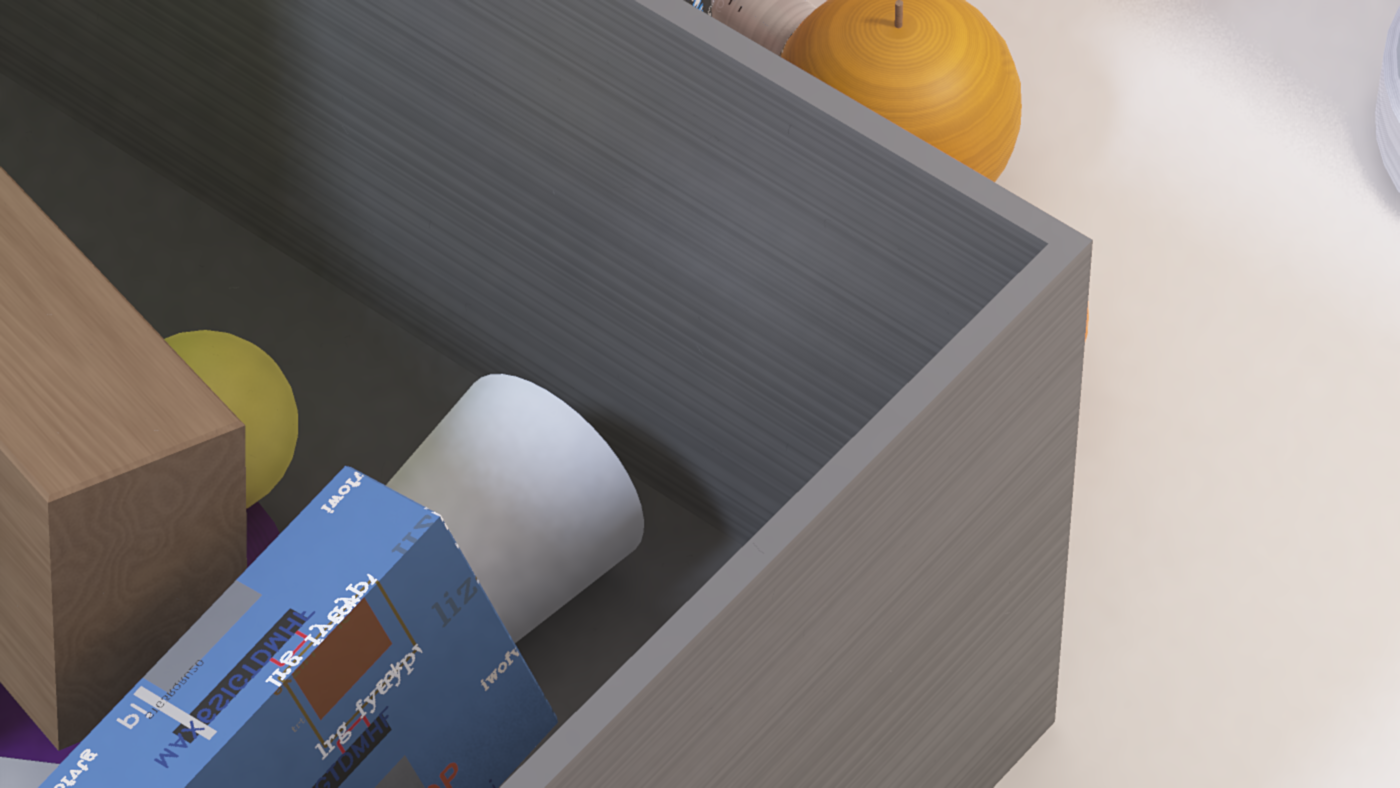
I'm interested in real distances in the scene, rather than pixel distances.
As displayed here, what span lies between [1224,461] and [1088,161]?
13.0 centimetres

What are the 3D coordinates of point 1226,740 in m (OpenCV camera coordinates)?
(0.157, 0.103, 1.507)

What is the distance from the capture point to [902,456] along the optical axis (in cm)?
131.0

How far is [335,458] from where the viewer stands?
1574 mm

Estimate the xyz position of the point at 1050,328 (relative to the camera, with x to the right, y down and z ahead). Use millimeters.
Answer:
(93, -17, 1349)

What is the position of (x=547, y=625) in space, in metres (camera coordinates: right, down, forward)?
(-0.046, 0.070, 1.533)

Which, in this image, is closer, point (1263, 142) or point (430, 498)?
point (430, 498)

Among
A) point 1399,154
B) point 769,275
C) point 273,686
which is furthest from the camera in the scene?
point 1399,154

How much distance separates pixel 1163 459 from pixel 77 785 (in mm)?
432

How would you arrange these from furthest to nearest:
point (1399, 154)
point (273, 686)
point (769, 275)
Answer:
1. point (1399, 154)
2. point (769, 275)
3. point (273, 686)

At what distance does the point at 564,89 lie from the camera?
4.764ft

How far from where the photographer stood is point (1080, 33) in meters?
1.690

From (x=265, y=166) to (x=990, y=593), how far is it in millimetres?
314

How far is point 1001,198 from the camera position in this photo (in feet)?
4.433

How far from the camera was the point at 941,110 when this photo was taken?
5.192 ft

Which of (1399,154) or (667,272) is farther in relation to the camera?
(1399,154)

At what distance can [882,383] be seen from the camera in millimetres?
1439

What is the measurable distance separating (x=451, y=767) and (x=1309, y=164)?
45.0 cm

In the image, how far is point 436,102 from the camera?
150.4 cm

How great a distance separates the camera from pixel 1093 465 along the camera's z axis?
1574 mm

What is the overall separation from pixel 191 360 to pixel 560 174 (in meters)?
0.124

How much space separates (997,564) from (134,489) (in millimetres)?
254

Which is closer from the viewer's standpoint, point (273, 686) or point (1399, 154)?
point (273, 686)
